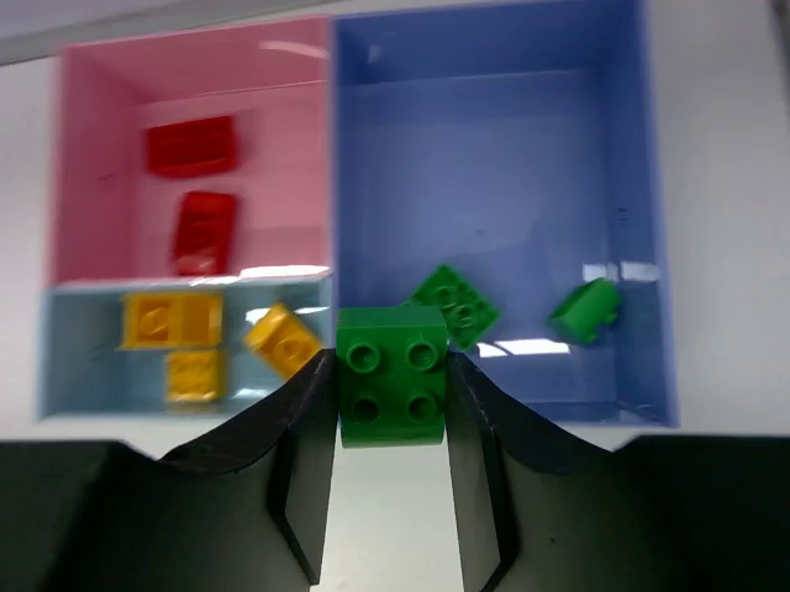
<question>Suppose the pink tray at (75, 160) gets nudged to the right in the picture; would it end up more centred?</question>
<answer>yes</answer>
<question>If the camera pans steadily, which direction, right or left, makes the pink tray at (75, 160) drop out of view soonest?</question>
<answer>right</answer>
